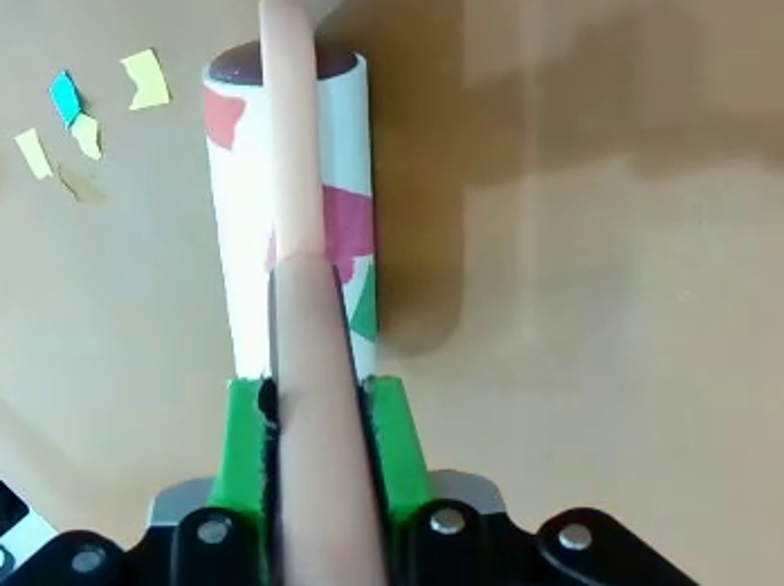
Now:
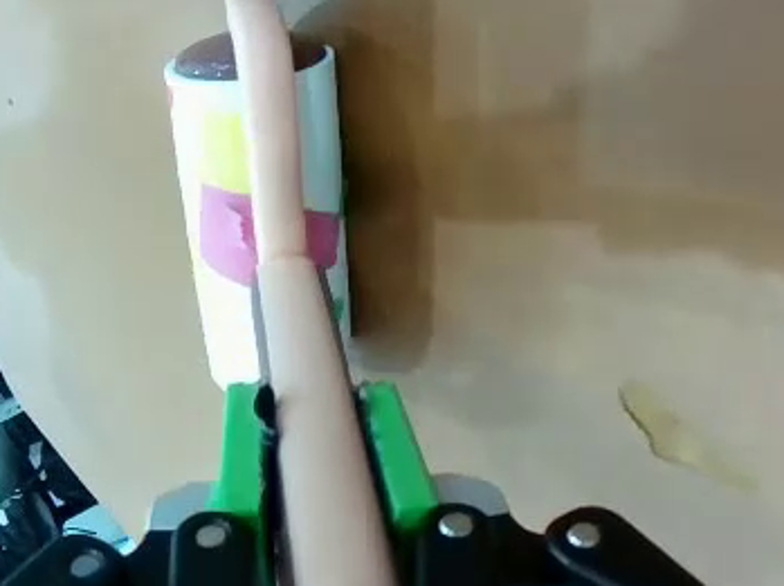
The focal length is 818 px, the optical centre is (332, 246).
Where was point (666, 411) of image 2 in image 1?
[67, 169]
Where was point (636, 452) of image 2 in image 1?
[70, 198]
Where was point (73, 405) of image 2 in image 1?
out of view
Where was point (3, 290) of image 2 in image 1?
out of view
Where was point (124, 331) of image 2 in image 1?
out of view
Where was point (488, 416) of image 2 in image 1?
[38, 215]
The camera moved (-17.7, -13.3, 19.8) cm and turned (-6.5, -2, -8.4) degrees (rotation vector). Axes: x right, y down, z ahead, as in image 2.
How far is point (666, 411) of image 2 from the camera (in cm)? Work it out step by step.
Same point in image 1: (67, 169)
Lens distortion: too large to triangulate
Depth ≈ 17.0 cm
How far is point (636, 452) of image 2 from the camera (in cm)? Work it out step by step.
Same point in image 1: (70, 198)
Lens distortion: too large to triangulate
Depth ≈ 18.1 cm
